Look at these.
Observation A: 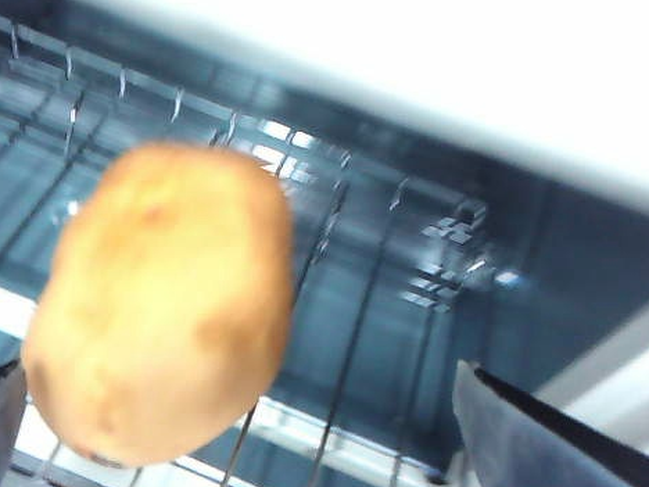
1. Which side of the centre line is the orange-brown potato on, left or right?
left
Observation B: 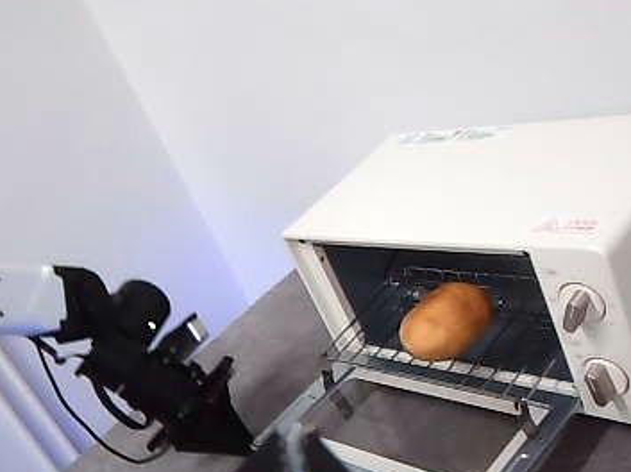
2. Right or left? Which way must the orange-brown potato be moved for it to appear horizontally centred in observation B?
left
